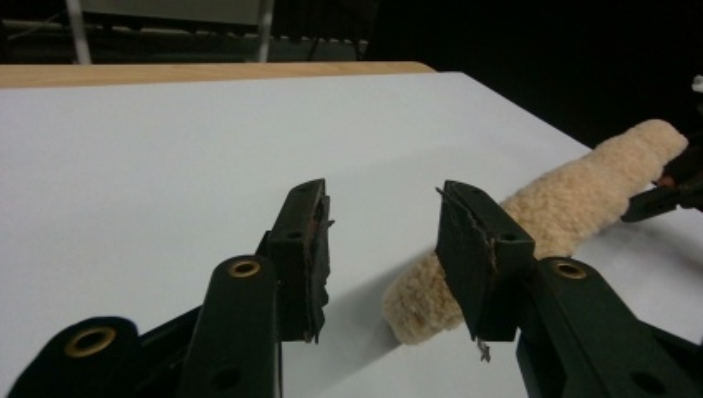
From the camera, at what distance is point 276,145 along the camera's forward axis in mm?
331

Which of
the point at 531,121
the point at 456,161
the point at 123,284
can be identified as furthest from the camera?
the point at 531,121

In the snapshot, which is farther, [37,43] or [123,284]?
[37,43]

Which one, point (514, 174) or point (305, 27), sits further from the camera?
point (305, 27)

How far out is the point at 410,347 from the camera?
0.21 meters

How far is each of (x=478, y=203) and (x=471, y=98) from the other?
21.85 inches

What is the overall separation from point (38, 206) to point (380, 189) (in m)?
0.24

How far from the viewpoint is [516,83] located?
1109mm

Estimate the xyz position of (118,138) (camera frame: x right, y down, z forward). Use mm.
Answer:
(-181, -47, 277)

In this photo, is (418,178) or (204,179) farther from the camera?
(418,178)

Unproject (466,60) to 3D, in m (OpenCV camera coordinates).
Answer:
(0.393, -0.476, 1.227)

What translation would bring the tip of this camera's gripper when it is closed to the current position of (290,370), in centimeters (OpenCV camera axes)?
(-4.1, 8.5, 7.0)

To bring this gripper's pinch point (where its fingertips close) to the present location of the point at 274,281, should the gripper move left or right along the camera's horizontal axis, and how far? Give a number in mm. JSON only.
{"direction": "left", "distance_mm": 24}

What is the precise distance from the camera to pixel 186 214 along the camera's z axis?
23.9cm

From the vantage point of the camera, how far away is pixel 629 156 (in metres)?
0.18

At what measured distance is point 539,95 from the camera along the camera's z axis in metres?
1.06

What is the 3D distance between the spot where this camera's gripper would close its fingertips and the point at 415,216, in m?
0.20

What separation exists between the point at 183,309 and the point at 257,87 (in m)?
0.29

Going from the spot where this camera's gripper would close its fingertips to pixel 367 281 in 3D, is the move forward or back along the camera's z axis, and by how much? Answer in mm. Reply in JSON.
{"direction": "forward", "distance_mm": 128}

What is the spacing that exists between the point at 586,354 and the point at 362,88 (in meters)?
0.47

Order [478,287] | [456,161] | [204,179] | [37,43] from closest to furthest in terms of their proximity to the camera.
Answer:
[478,287] → [204,179] → [456,161] → [37,43]

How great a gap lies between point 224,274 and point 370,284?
0.18 metres

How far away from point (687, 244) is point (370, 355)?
1.396ft

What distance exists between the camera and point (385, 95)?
19.54 inches

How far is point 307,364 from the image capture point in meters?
0.19

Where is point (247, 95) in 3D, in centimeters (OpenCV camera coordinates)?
(-11.2, -11.2, 38.7)

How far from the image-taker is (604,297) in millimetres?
62
